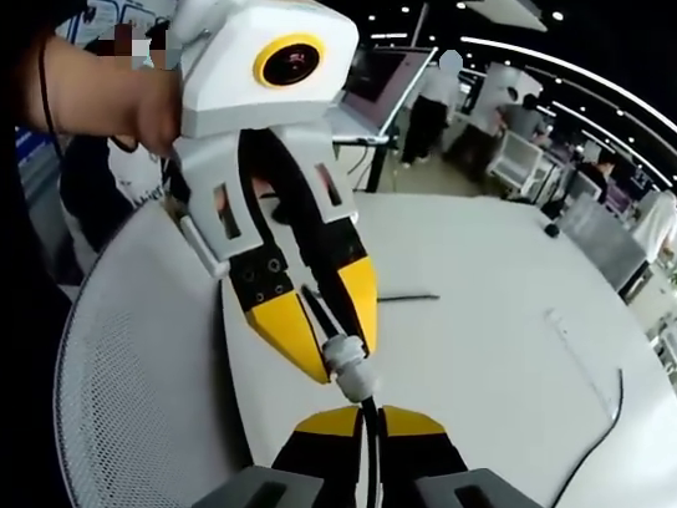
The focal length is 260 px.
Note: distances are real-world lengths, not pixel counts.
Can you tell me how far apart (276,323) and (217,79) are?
0.337ft

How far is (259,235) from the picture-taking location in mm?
109

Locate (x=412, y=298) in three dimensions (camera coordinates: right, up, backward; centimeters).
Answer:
(11.6, -6.9, -39.9)

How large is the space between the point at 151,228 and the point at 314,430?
0.29m

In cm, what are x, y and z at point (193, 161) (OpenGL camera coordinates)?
(-6.6, 4.3, -10.2)

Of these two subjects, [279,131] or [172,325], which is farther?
[172,325]

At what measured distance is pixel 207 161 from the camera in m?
0.10

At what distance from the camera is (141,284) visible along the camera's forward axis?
0.22m

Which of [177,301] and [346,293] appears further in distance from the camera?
[177,301]

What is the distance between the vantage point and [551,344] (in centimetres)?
35.8

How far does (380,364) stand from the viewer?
1.003ft

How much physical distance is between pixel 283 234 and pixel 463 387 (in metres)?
0.38

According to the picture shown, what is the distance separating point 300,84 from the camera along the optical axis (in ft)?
0.33

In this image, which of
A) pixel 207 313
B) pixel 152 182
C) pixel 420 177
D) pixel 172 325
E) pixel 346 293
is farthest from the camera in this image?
pixel 420 177

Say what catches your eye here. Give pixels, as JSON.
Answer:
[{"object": "cable", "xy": [372, 462]}]

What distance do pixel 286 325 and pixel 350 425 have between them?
1.90 inches

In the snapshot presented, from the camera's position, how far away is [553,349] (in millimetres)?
349

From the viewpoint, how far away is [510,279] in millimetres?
483
